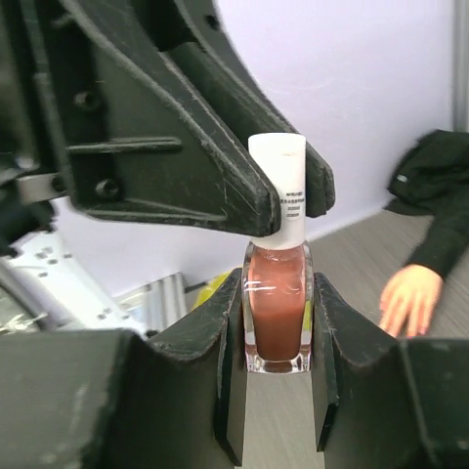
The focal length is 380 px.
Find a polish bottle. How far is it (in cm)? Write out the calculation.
Location: (277, 273)
Edges: (277, 133), (277, 372)
Span in the image = 372 − 133 = 239 px
Actual span ≈ 7.0 cm
Distance from the camera = focal length × actual span / span in the image = 380 × 7.0 / 239 = 11.1 cm
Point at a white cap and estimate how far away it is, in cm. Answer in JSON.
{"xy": [279, 153], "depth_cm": 10.0}
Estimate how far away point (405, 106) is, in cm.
82.9
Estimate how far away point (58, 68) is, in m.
0.113
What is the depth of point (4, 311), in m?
0.822
